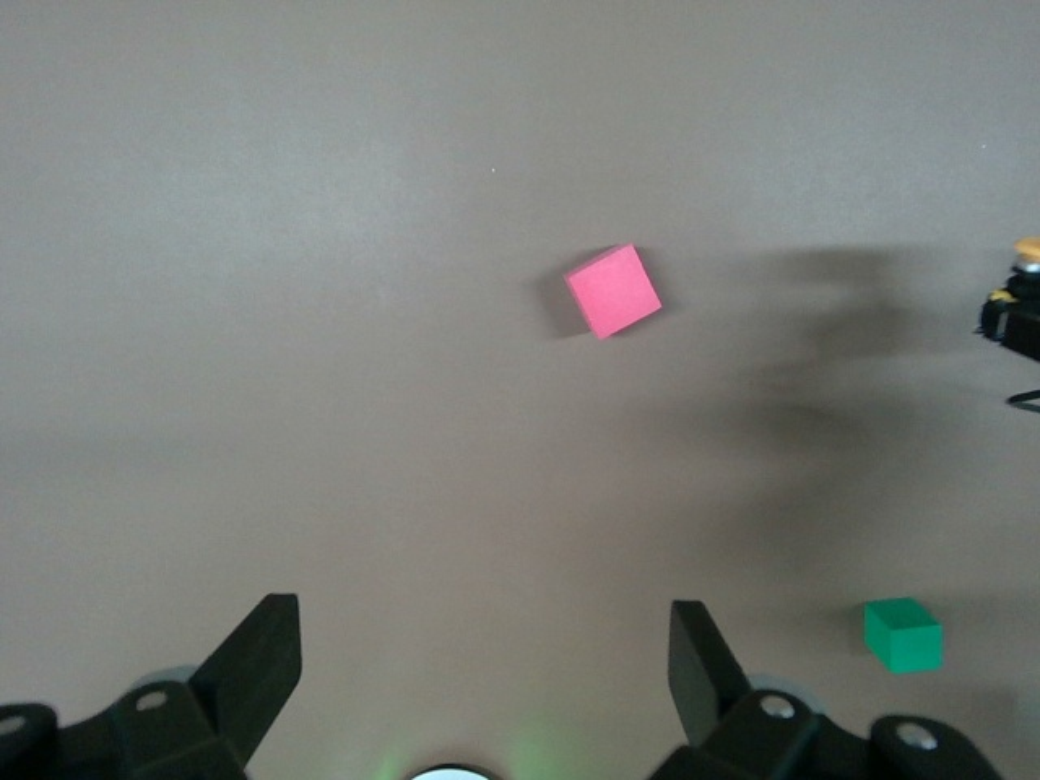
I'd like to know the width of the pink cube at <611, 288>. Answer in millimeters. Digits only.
60

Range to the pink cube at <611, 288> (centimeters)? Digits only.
52.5

